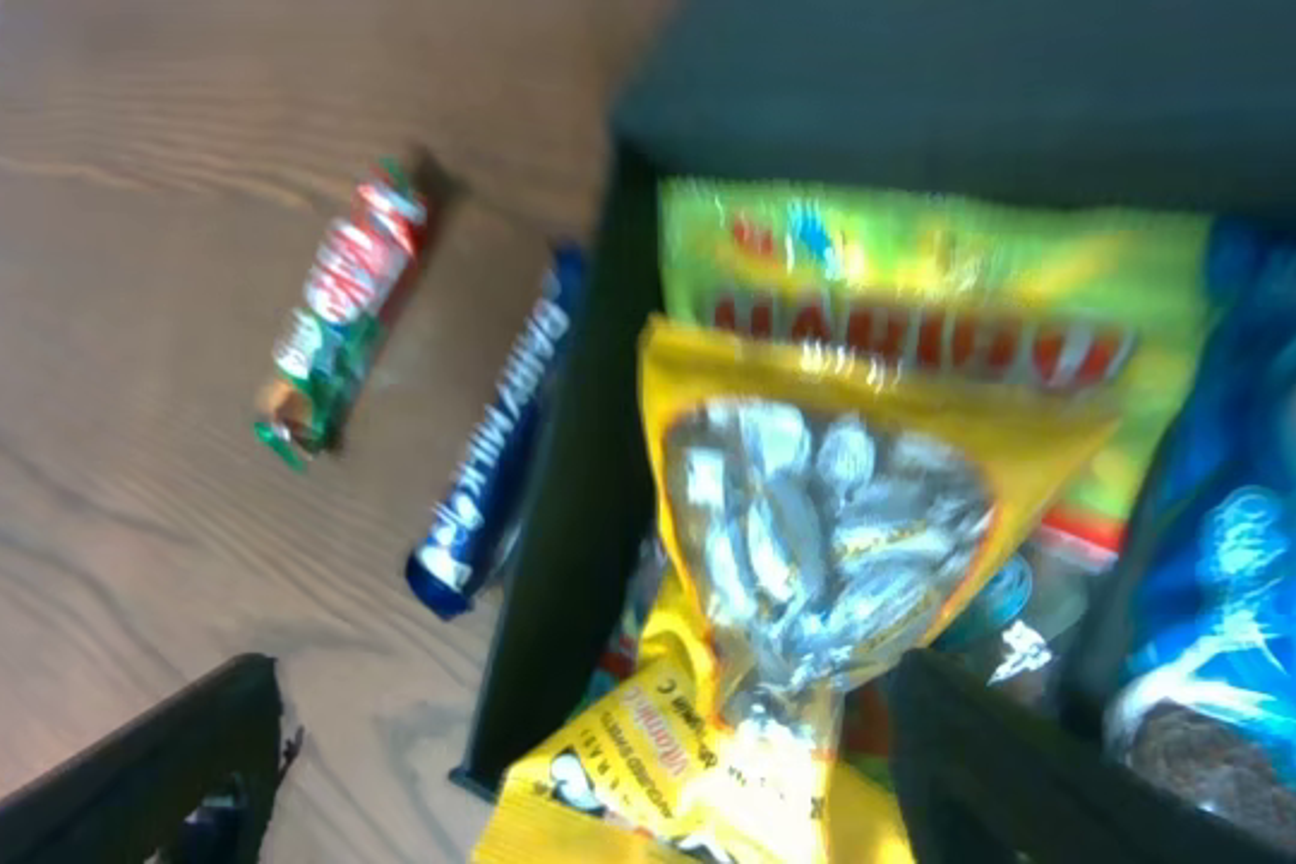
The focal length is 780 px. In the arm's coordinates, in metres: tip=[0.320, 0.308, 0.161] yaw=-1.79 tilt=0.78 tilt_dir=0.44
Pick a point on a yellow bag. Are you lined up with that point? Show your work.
Yellow bag: at (694, 769)
Spot straight below the gripper: (798, 641)
Error right in the picture ≈ -0.024 m
Error up in the picture ≈ -0.030 m
Picture right, in the arm's axes = (cos(yaw), sin(yaw)) = (cos(-1.79), sin(-1.79)) = (-0.217, -0.976)
Picture up, in the arm's axes = (-sin(yaw), cos(yaw)) = (0.976, -0.217)
Move = error right × picture right + error up × picture up = -0.024 × (-0.217, -0.976) + (-0.030) × (0.976, -0.217) = (-0.024, 0.030) m
Goal = tip + move = (0.320, 0.308) + (-0.024, 0.030) = (0.296, 0.338) m
Distance to move = √((-0.024)² + 0.030²) = 0.038 m
Lined up (within 0.02 m)? 0.038 ≥ 0.02, so no
